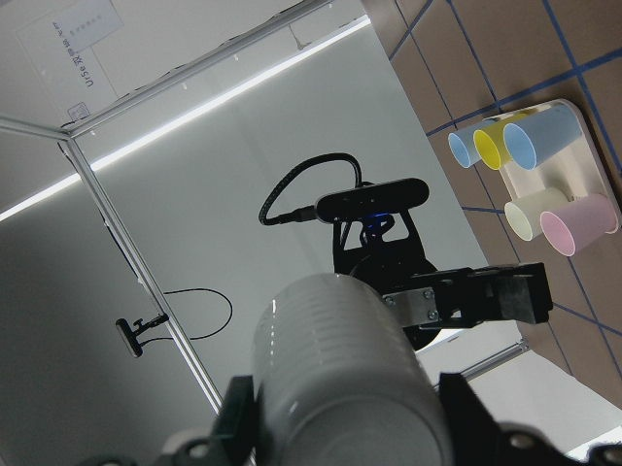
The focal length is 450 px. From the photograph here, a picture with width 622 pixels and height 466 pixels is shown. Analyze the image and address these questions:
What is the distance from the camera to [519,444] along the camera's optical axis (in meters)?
0.105

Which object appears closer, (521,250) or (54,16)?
(521,250)

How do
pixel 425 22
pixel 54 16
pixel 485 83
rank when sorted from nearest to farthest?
pixel 485 83, pixel 425 22, pixel 54 16

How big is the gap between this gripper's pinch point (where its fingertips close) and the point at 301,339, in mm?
27

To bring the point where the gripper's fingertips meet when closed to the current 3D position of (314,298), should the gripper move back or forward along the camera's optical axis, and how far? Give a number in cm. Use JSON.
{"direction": "forward", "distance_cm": 2.2}

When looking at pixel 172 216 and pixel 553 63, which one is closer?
pixel 553 63

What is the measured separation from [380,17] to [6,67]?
7.319 feet

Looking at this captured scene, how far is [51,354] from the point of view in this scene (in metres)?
2.499

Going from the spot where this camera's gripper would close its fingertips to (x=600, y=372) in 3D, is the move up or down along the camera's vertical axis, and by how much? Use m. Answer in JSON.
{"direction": "down", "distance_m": 0.248}

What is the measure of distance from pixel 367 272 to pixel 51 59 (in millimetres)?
2740

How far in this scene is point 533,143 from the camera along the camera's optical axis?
62.1cm

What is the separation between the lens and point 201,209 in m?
2.512

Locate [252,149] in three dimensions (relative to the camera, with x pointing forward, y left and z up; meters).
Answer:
(2.495, 0.336, 0.459)

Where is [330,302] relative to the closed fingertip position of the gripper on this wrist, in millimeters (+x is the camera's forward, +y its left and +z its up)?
(16, 5, 31)

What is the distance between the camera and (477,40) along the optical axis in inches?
31.25

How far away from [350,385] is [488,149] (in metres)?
0.727

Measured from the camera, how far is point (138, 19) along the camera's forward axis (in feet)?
7.968

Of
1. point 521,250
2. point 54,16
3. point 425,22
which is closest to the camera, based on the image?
point 425,22

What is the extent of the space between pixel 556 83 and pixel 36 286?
264.4cm

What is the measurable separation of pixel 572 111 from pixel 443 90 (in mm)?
441

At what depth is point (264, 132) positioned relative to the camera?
2.490m

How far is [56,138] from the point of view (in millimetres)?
1235

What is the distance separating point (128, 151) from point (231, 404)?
258.3 centimetres

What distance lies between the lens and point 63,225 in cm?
243.2

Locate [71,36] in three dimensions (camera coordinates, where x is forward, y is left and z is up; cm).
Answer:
(242.0, 130.0, 106.0)

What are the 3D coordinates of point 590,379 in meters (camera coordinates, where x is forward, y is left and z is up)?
(1.053, -0.649, -0.342)
